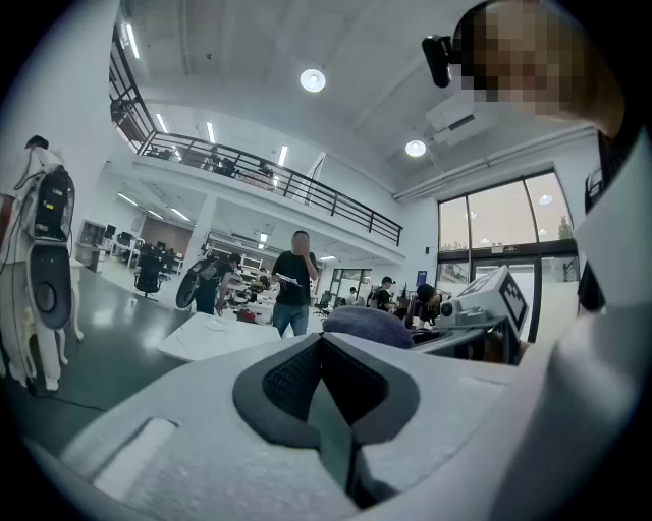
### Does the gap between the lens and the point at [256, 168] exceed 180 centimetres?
Yes

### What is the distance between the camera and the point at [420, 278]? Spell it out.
Four hundred seven centimetres

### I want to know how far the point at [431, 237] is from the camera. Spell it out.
Four hundred fifteen centimetres

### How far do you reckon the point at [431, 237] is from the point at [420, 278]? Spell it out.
One hundred thirty-two centimetres

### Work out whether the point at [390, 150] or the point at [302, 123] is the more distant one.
The point at [390, 150]

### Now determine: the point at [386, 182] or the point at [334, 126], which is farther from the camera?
The point at [386, 182]

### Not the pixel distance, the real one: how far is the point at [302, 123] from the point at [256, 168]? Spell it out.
One hundred ninety-seven centimetres

